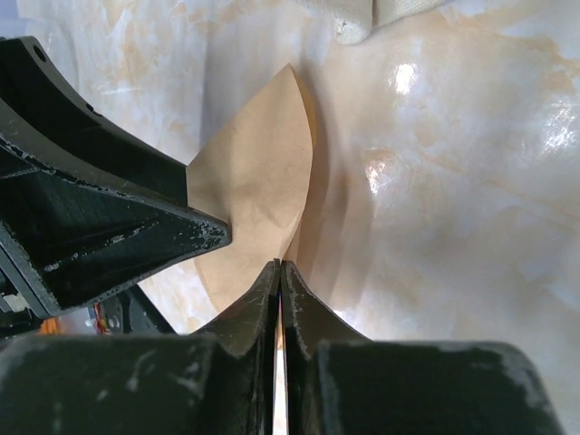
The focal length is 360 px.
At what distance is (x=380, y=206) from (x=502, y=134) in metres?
0.048

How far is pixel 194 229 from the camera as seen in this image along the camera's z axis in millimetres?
165

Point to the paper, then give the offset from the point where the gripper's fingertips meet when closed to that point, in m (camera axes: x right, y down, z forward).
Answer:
(258, 181), offset (-0.010, -0.038, 0.013)

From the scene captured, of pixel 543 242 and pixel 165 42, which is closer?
pixel 543 242

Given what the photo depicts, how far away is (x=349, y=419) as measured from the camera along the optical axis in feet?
0.099

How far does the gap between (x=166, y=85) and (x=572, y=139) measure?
8.84 inches

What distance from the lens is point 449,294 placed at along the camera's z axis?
12.6 centimetres

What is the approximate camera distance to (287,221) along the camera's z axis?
0.499 ft

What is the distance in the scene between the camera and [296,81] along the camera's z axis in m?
0.146

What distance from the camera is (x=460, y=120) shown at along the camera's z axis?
4.39 inches

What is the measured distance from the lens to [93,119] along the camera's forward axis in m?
0.174

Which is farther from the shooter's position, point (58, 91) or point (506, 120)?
point (58, 91)

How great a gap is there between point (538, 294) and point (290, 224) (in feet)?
0.295

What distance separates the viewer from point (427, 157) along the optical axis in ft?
0.400

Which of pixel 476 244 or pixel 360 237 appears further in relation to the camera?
pixel 360 237

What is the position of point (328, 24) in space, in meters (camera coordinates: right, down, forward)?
(0.015, -0.077, 0.139)

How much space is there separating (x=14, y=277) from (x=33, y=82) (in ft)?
0.290

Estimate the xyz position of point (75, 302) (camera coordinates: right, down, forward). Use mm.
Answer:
(-93, 35, 152)
